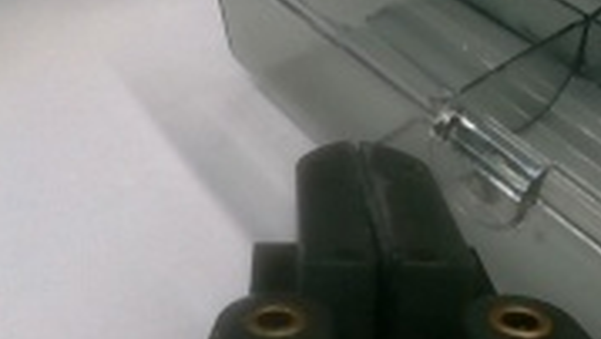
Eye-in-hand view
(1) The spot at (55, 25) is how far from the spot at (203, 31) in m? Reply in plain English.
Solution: I get 0.05 meters.
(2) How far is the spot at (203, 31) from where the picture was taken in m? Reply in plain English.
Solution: Looks like 0.22 meters.
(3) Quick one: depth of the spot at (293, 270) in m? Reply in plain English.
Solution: Maybe 0.08 meters.
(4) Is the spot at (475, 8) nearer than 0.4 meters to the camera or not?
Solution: yes
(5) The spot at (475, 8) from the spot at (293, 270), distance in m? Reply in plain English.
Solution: I get 0.15 meters.
